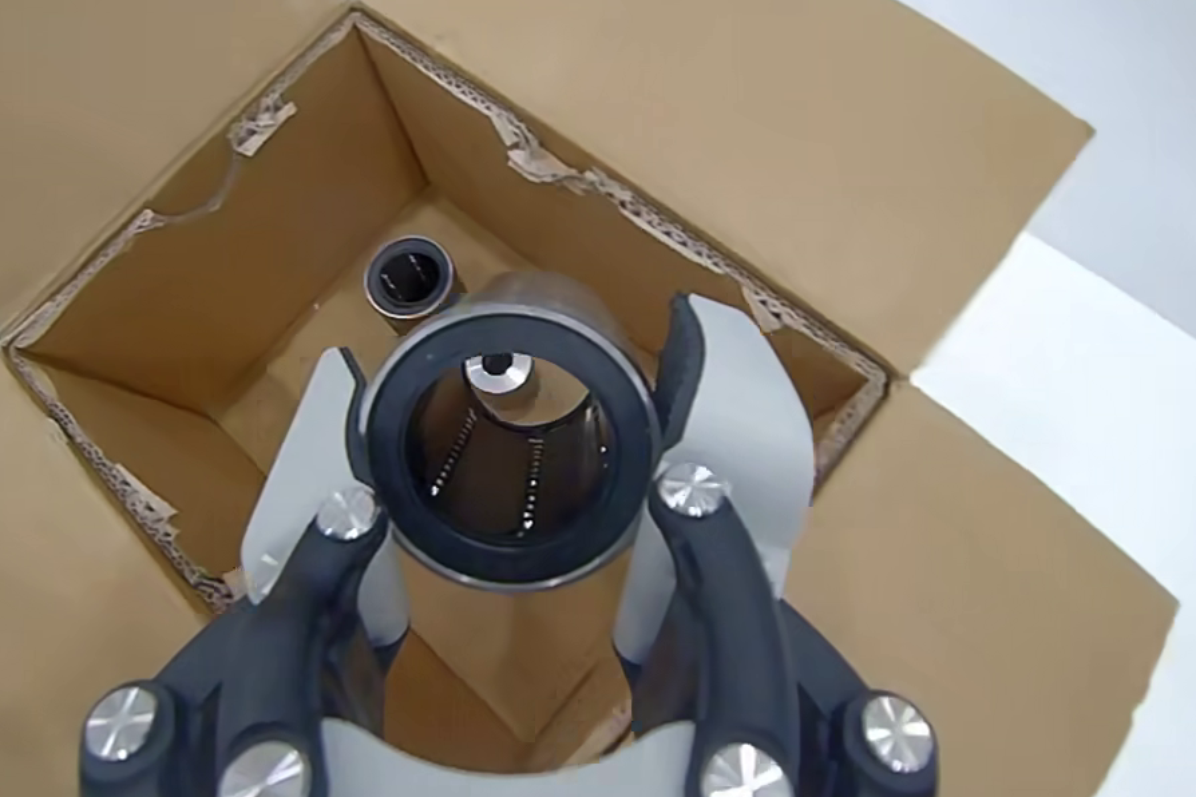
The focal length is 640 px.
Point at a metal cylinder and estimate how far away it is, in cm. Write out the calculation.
Pixel: (411, 277)
Opposite edges: (372, 305), (447, 255)
Span in pixels = √((447 - 372)² + (305 - 255)²) = 90 px
True span ≈ 4.9 cm
Distance from the camera = focal length · true span / span in pixels = 640 · 4.9 / 90 = 34.8 cm
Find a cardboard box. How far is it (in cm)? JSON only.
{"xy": [119, 121], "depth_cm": 28.1}
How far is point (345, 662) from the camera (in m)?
0.080
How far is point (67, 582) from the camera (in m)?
0.240
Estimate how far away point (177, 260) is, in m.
0.319
